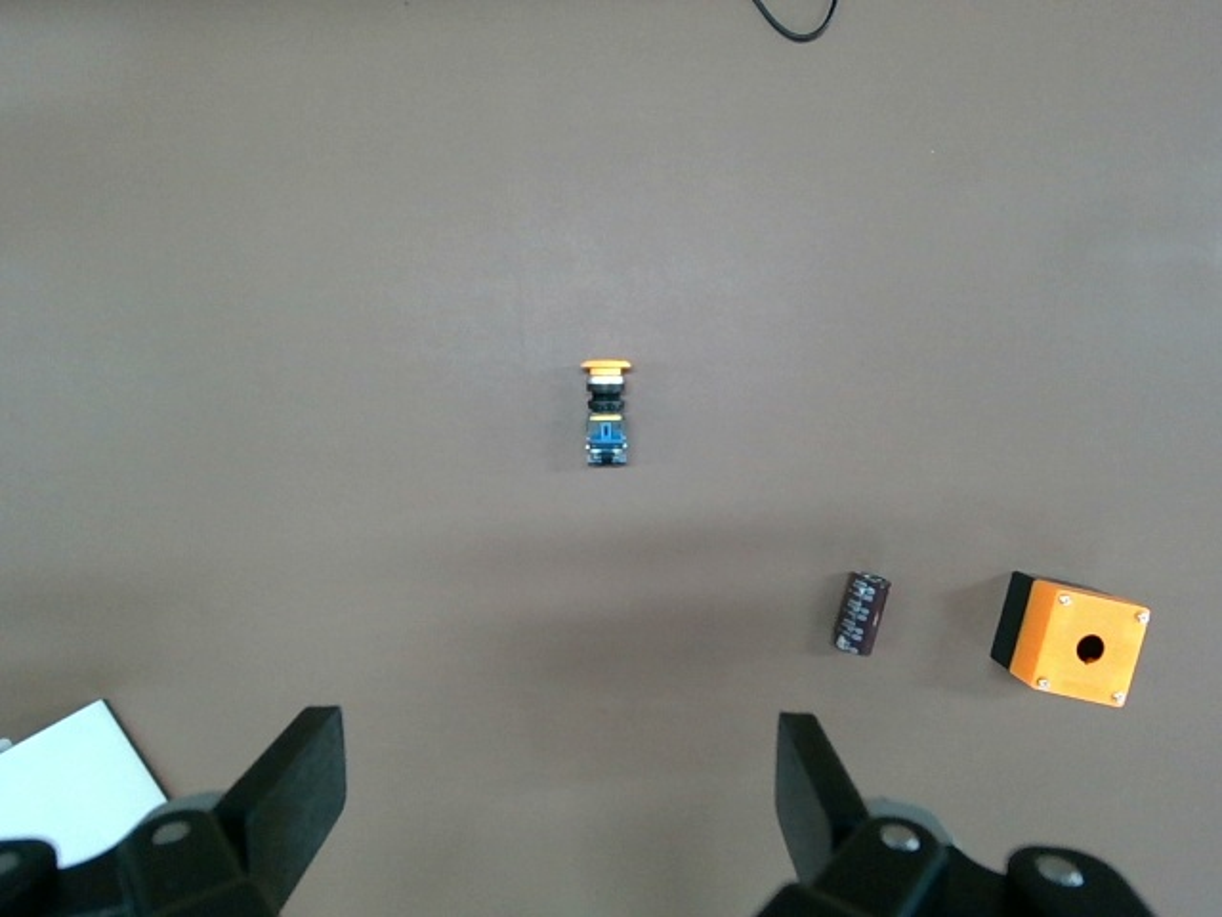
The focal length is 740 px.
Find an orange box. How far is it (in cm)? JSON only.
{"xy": [1066, 639], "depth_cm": 54.5}
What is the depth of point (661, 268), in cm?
58.3
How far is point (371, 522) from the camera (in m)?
0.604
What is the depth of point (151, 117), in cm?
57.5
